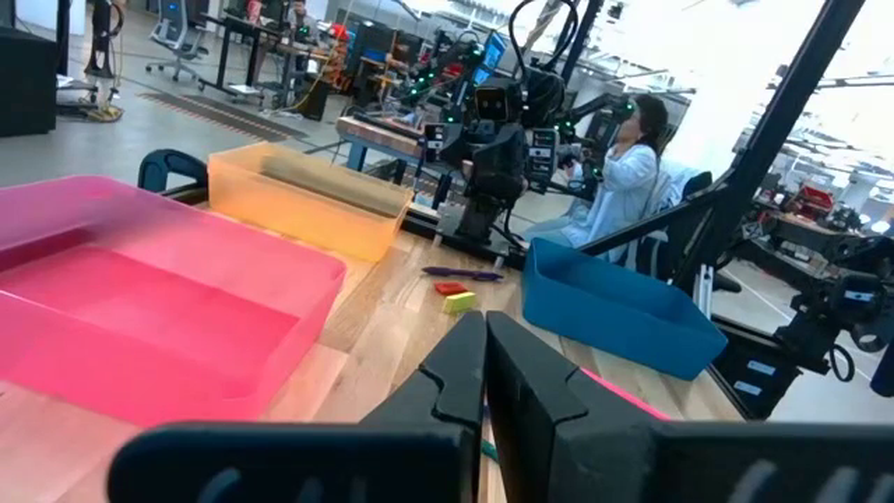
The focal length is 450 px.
**How far forward along the tool axis does the yellow-green eraser at (457, 302) sit relative to the gripper's fingertips in inches? Just the number.**
15.6

**Determine the left-right offset of the yellow-green eraser at (457, 302) from the fingertips. Answer in inches. Just the number. Count right as positive.**
-0.1

